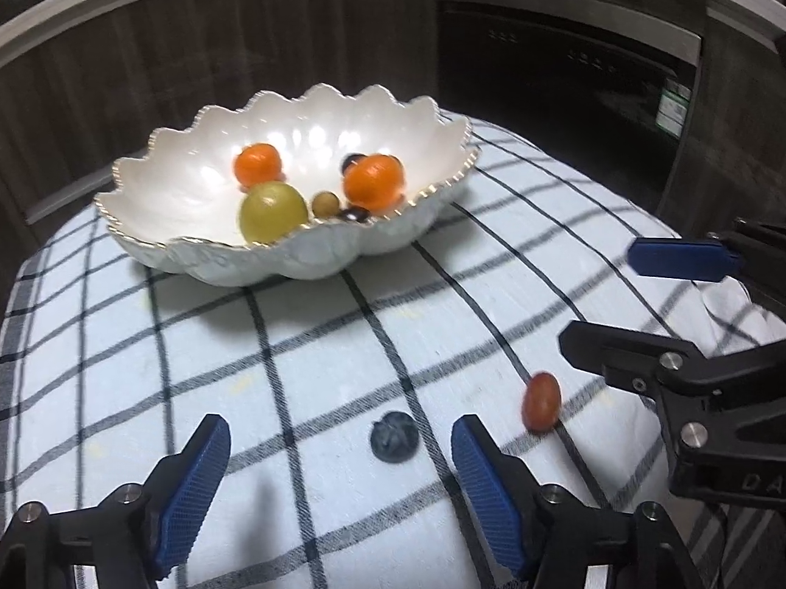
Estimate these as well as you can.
If a laser pointer held at the dark blueberry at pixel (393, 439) put its dot on the green fruit at pixel (271, 209), in which direction across the image was it shining, right or left?

left

If this picture were projected onto a translucent screen, which side would the green fruit at pixel (271, 209) be on for someone watching from behind it: left or right?

right

